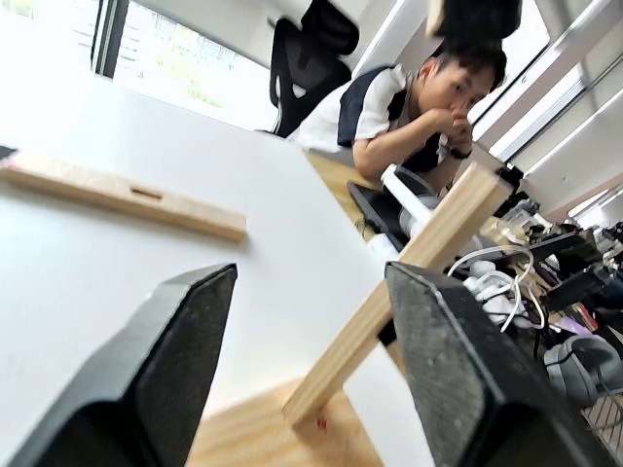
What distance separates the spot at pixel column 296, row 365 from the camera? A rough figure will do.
Around 288 millimetres.
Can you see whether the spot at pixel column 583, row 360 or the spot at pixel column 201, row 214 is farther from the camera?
the spot at pixel column 583, row 360
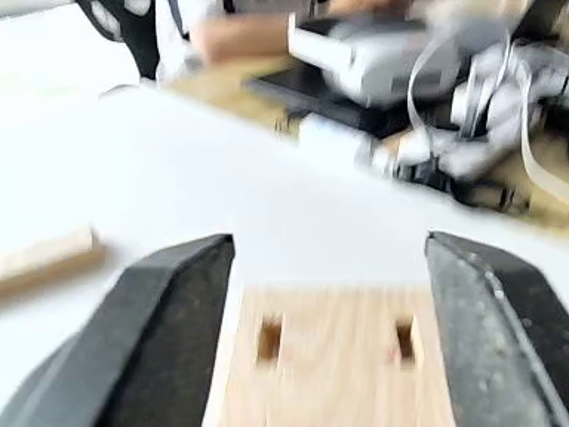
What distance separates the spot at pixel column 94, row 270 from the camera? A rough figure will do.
Around 389 millimetres.
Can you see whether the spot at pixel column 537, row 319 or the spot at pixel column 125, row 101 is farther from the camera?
the spot at pixel column 125, row 101
